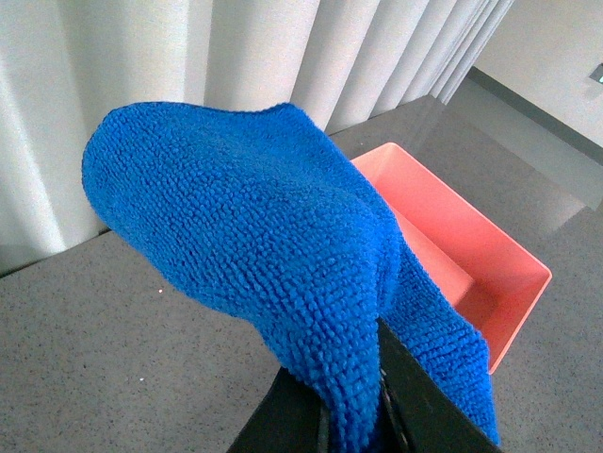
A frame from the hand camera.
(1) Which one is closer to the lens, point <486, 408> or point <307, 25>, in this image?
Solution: point <486, 408>
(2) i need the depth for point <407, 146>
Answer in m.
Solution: 0.884 metres
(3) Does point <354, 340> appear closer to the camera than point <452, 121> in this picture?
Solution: yes
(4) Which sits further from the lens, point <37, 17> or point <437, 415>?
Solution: point <37, 17>
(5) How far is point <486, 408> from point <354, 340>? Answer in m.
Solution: 0.059 metres
